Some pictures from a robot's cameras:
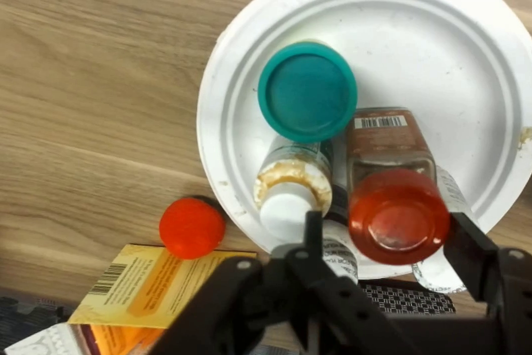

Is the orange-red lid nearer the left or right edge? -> right
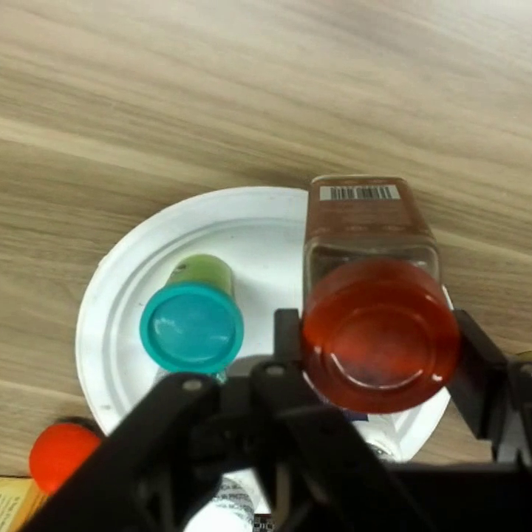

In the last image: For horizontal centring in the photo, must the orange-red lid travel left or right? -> left
